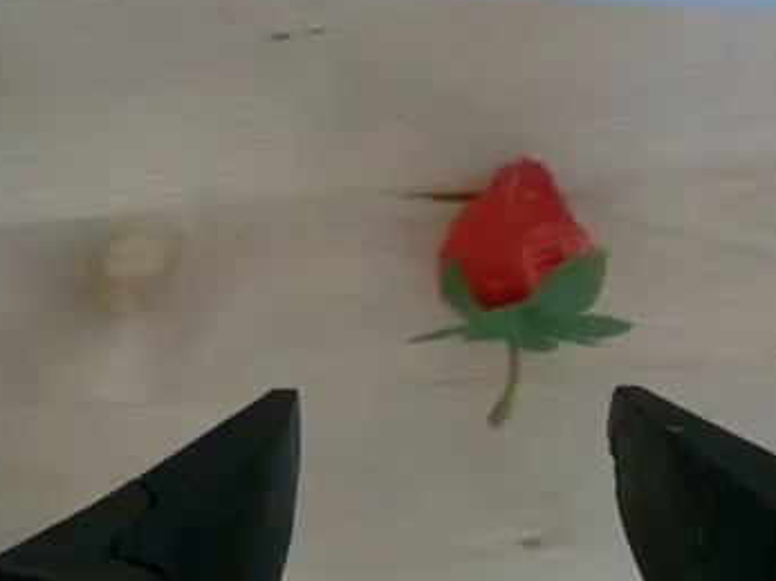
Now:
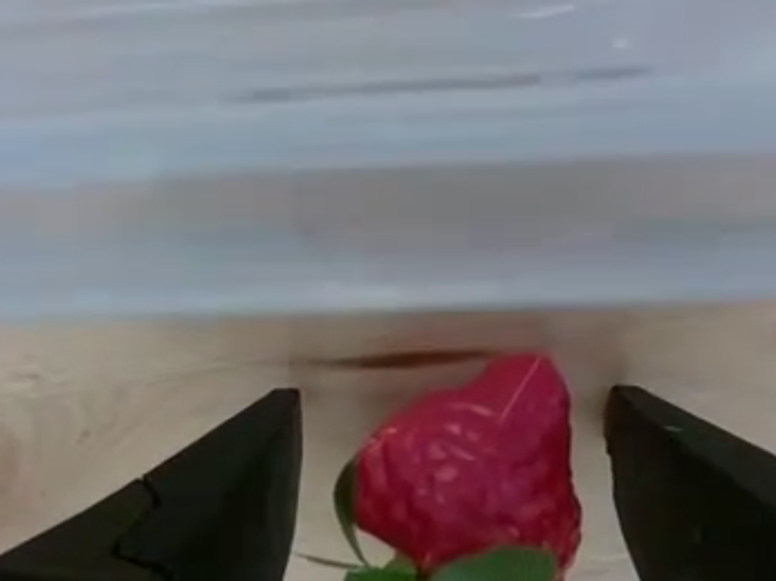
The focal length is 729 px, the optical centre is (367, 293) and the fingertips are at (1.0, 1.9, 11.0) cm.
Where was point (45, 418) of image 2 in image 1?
[208, 222]
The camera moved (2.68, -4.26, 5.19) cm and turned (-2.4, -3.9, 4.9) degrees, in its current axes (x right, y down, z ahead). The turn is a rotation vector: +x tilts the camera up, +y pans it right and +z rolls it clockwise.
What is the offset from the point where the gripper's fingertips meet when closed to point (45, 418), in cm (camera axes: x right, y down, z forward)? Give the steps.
In image 1: (208, 222)
Lens distortion: small
With the camera's turn undone = (208, 222) rotated by (2.4, 3.9, -4.9) degrees = (252, 204)
Parallax in y = 204 − 418 = -214 px
Pixels from centre = 204 − 293 = -89 px
Depth = (focal length × move down − pixels from centre × move ahead) ÷ parallax = (729 × (-4.26) − (-89) × 5.19) ÷ (-214) = (-3105.54 − (-461.91)) ÷ (-214) = -2643.63 ÷ (-214) = 12.4 cm
Right of the camera = (x − centre x) × depth ÷ focal length = (45 − 367) × 12.4 ÷ 729 = -5.5 cm
Down from the camera = (y − centre y) × depth ÷ focal length = (418 − 293) × 12.4 ÷ 729 = 2.1 cm
From the fingertips = (right, down, depth) − fingertips = (-5.5, 2.1, 12.4) − (1.0, 1.9, 11.0) = (-6.5, 0.2, 1.4) cm
Between the fingers? no
